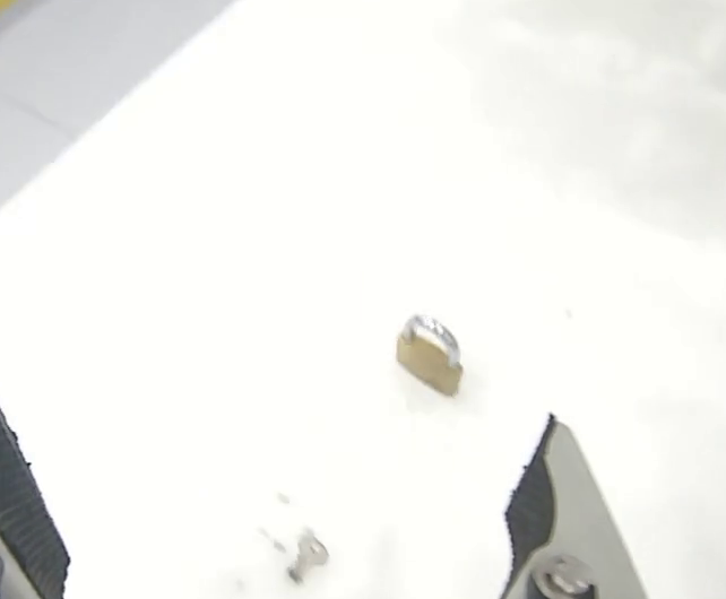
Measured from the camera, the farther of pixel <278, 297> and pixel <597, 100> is pixel <597, 100>.
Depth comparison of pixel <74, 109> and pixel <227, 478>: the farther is pixel <74, 109>.
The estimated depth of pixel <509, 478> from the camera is 31.9 cm.
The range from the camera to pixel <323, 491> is 31.5 cm.
